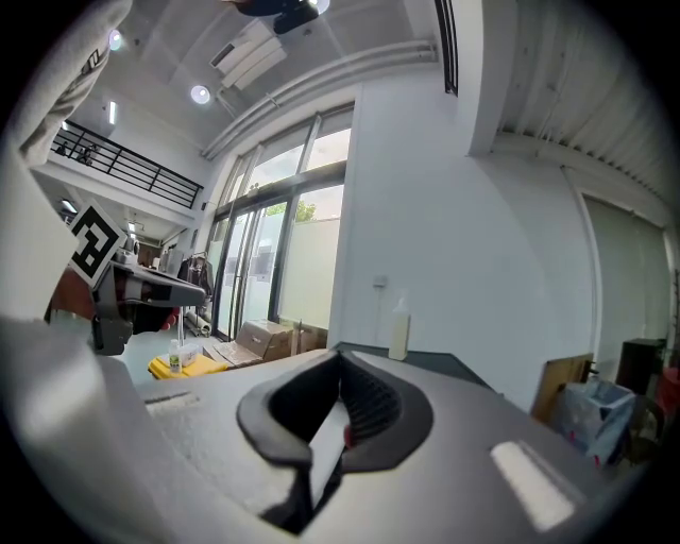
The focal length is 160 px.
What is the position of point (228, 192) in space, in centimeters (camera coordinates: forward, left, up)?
(308.5, 260.1, 187.3)

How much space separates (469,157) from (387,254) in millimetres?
1162

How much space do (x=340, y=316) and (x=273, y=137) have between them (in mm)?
4051

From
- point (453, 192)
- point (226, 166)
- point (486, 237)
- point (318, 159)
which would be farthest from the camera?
point (226, 166)

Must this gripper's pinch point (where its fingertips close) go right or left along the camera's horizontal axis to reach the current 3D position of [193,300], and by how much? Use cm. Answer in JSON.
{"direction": "left", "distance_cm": 17.6}

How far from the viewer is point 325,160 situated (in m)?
2.042

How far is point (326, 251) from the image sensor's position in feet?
5.637

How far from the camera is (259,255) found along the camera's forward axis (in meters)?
2.178

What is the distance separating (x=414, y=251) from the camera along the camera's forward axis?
108.0 cm

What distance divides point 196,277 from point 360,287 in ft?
9.183

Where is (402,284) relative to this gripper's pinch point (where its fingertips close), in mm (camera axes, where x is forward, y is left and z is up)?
(974, -438, -26)

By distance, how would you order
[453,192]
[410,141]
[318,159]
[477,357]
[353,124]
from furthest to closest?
[318,159]
[353,124]
[410,141]
[453,192]
[477,357]

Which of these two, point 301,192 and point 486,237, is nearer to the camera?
point 486,237

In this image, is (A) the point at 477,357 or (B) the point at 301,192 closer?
(A) the point at 477,357

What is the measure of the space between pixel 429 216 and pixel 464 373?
1033 mm

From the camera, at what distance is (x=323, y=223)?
181.9 centimetres

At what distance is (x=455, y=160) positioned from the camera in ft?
3.392

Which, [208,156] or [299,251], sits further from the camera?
[208,156]

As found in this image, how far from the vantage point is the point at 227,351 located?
1150 millimetres

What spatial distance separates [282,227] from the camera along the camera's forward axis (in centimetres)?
201.6

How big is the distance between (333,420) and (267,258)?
2.124m

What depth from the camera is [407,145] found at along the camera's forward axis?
4.051 feet

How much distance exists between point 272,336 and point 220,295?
1985 mm

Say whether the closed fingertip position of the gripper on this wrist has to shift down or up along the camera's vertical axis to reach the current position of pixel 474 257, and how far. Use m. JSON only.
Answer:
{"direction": "up", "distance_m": 0.157}

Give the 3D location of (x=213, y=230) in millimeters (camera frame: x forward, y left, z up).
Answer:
(3023, 2886, 974)

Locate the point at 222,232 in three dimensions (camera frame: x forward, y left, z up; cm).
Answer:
(285.8, 245.1, 85.0)

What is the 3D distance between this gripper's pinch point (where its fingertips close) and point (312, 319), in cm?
164.2
